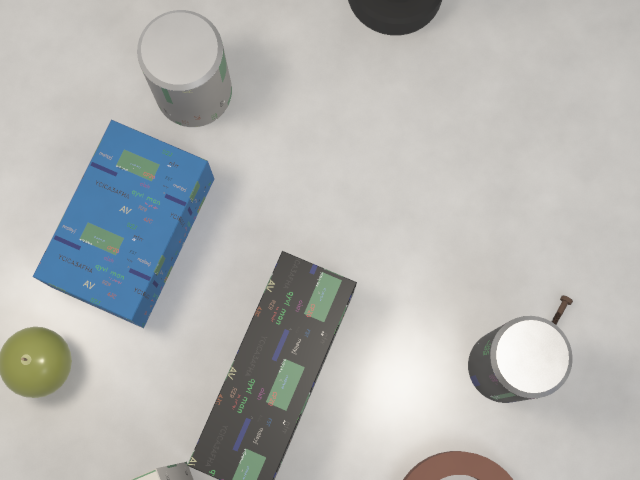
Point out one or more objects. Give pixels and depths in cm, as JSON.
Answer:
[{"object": "box", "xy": [126, 223], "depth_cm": 85.8}]

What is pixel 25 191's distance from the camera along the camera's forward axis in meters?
0.929

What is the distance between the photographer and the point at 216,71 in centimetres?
84.4

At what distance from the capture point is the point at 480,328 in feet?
2.979

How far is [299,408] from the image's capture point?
2.697 ft

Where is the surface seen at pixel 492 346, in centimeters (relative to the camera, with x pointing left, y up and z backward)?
(-13.8, -8.5, -78.6)

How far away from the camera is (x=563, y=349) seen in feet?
2.569

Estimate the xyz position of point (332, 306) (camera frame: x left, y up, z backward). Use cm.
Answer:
(-1.1, -5.7, -83.9)

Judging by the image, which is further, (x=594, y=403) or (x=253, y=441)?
(x=594, y=403)

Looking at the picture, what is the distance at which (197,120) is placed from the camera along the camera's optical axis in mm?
920

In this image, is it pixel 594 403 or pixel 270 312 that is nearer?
pixel 270 312

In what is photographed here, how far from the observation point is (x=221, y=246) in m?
0.921

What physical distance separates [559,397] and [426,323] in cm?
13.8

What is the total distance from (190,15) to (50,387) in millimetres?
345

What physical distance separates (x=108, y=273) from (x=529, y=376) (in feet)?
1.198

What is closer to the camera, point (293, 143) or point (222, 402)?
point (222, 402)

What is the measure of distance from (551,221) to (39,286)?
1.589 ft

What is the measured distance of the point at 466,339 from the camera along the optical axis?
35.67 inches
